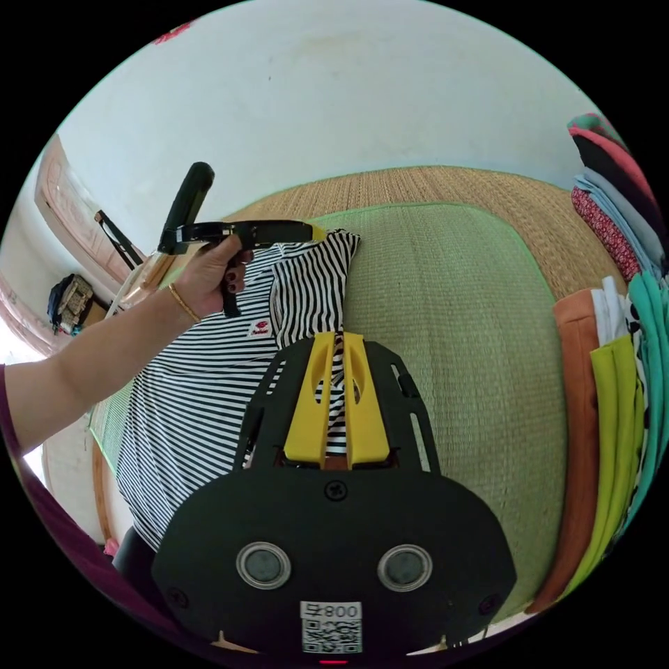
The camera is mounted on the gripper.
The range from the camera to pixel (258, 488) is 4.3 centimeters.
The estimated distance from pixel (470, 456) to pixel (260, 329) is 35.0 centimeters.
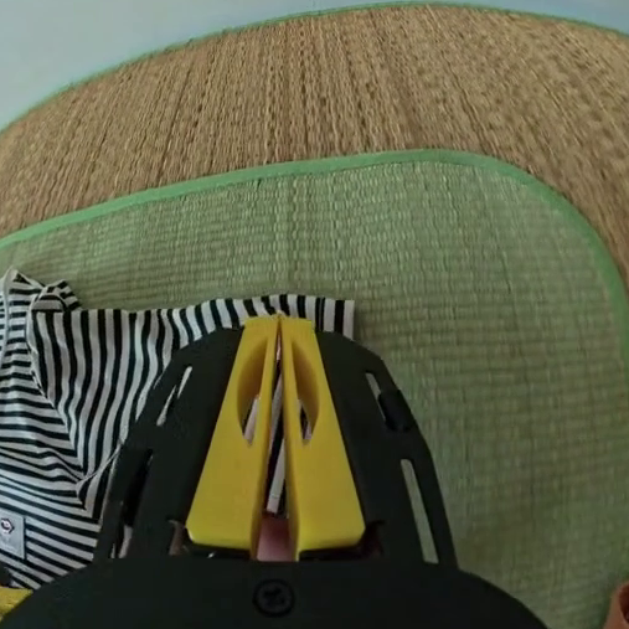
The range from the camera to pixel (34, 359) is 23.5 centimeters.
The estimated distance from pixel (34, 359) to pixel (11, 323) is 6.9 centimeters.
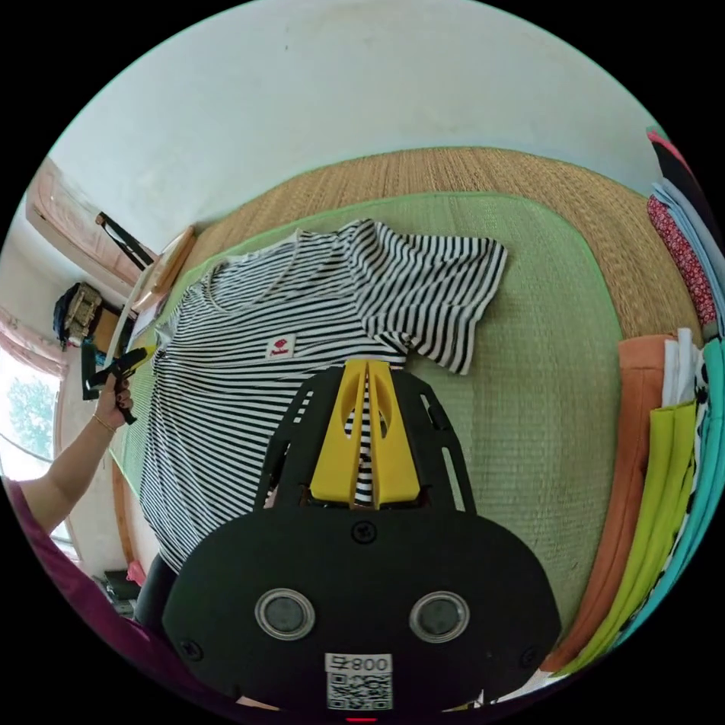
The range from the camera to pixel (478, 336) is 22.3 centimeters.
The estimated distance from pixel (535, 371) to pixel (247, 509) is 41.9 centimeters.
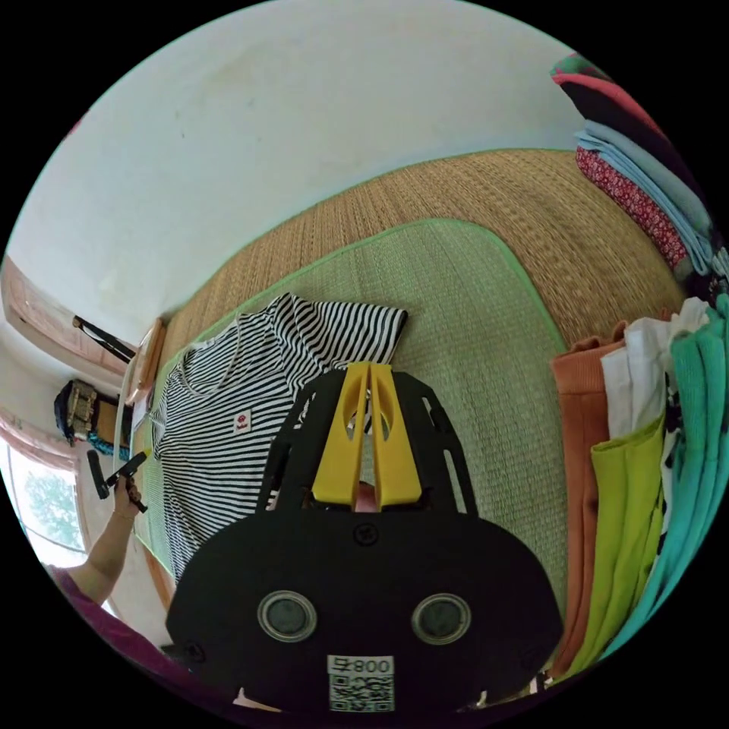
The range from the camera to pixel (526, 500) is 15.4 centimeters.
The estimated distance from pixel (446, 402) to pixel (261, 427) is 28.1 centimeters.
